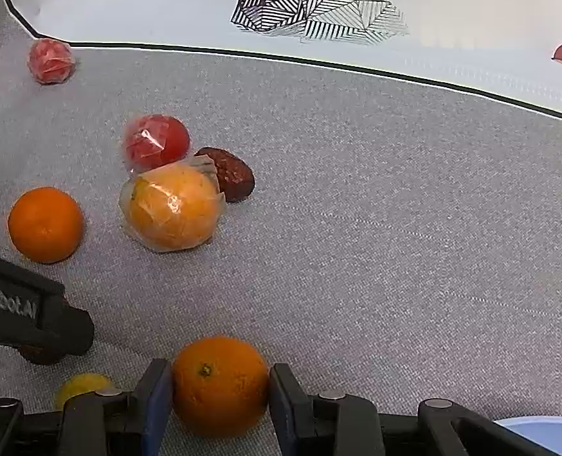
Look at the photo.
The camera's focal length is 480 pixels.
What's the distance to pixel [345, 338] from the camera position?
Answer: It's 19.4 centimetres away.
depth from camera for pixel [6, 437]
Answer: Maybe 6.8 centimetres.
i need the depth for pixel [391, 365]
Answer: Depth: 18.6 centimetres.
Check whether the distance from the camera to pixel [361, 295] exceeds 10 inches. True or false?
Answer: False
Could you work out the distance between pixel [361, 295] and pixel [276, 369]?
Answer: Close to 7.8 centimetres.
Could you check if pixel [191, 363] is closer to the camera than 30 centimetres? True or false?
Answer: True
